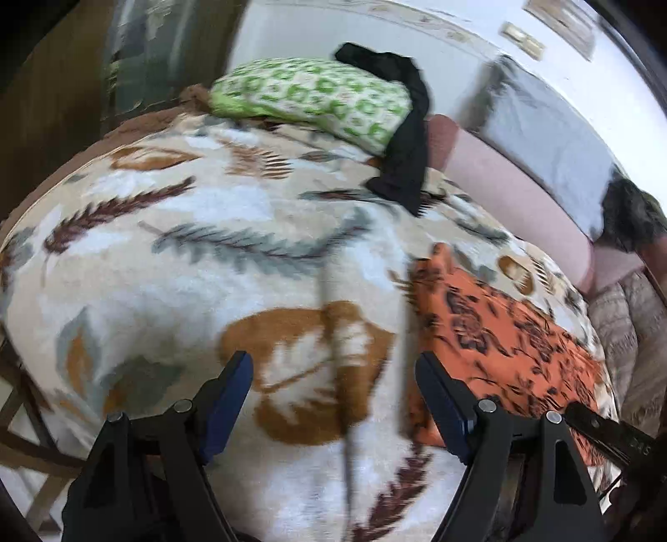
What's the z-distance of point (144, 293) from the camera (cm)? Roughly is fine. Estimated at 16 cm.
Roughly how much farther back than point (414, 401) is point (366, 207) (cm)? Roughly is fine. Around 11 cm deeper.
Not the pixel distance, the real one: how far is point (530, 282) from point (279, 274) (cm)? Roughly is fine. My estimate is 57 cm.
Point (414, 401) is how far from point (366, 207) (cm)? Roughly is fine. About 22 cm, straight-line.
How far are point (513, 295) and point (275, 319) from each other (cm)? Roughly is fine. That's roughly 44 cm.
